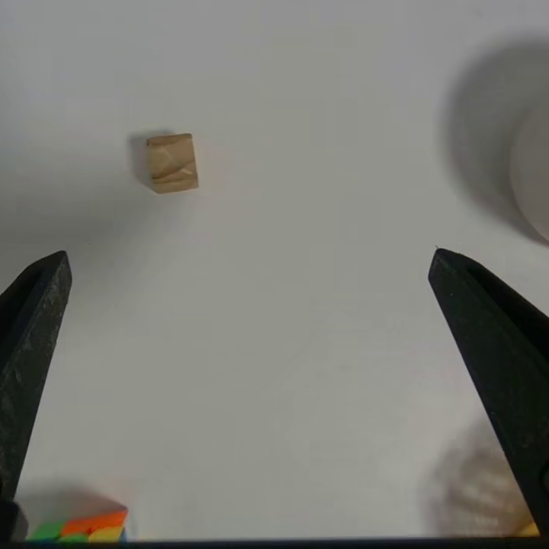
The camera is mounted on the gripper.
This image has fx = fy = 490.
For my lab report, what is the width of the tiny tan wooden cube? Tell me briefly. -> My estimate is 0.025 metres.
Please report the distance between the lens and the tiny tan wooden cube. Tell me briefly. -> I'd say 0.264 metres.
